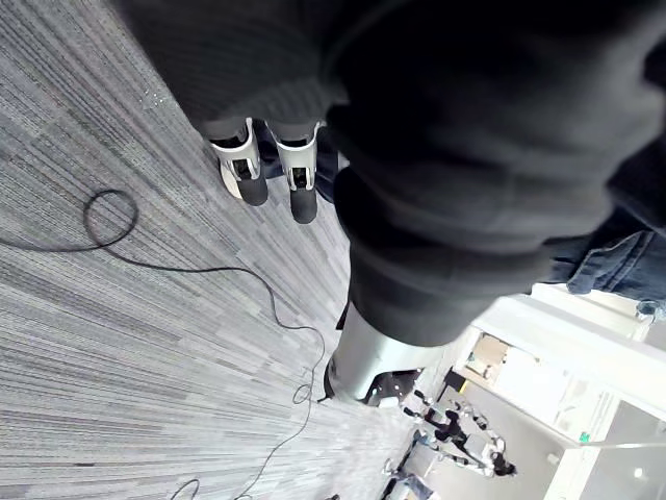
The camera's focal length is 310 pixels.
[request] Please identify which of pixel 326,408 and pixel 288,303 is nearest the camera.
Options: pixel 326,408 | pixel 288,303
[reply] pixel 288,303
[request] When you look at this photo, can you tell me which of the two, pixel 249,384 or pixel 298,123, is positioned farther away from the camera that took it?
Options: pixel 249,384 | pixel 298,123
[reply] pixel 249,384
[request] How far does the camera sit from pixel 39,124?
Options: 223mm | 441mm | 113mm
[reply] 441mm
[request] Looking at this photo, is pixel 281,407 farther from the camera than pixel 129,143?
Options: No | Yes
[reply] Yes
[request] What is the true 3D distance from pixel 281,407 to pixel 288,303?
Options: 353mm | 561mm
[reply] 561mm
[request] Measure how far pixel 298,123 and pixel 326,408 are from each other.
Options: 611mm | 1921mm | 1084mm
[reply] 1921mm
